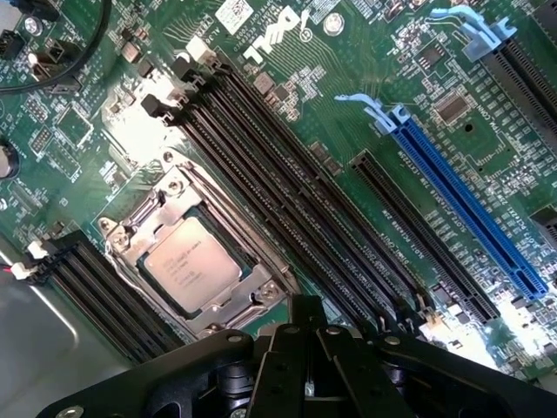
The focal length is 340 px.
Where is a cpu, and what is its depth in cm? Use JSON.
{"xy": [193, 266], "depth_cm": 17.3}
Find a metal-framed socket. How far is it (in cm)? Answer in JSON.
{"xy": [147, 219], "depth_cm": 17.3}
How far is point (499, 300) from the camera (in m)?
0.152
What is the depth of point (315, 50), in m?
0.140
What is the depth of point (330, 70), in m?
0.141
